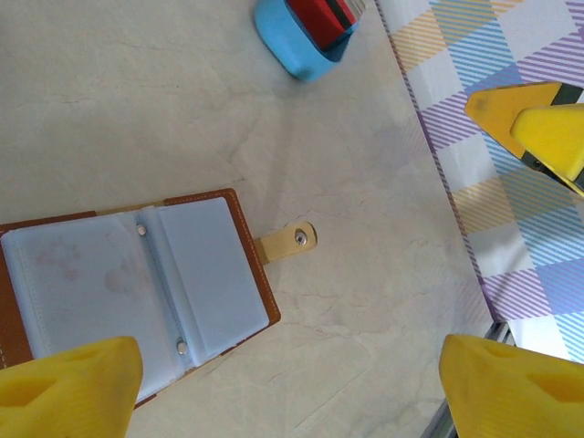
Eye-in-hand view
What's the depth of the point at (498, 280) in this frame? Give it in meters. Roughly 0.674 meters from the viewpoint.
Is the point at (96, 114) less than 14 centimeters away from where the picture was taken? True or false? False
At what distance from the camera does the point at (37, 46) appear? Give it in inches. Close to 8.0 inches.
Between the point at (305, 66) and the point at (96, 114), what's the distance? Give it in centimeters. Approximately 22.5 centimeters.
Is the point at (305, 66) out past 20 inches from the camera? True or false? False
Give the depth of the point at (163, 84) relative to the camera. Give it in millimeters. I'd say 259 millimeters.
